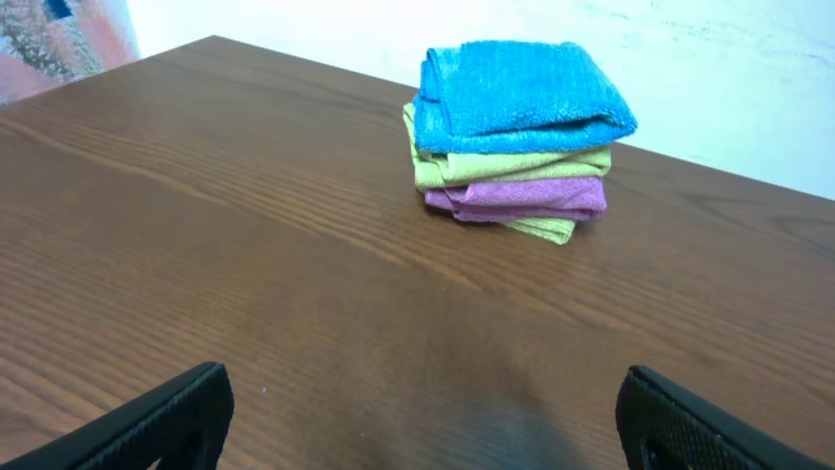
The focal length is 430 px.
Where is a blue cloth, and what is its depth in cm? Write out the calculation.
Pixel: (514, 97)
Edge pixels: (415, 96), (621, 96)
Span in pixels = 621 - 415 = 206 px
Real span ≈ 16.1 cm
Depth = focal length · real span / span in pixels = 430 · 16.1 / 206 = 33.6 cm
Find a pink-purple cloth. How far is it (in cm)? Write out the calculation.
Pixel: (566, 197)
Edge pixels: (431, 205), (604, 197)
Span in pixels = √((604 - 431)² + (205 - 197)²) = 173 px
Real span ≈ 14.5 cm
Depth = focal length · real span / span in pixels = 430 · 14.5 / 173 = 36.0 cm
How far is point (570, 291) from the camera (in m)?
0.343
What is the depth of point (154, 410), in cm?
7.0
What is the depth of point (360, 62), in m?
0.660
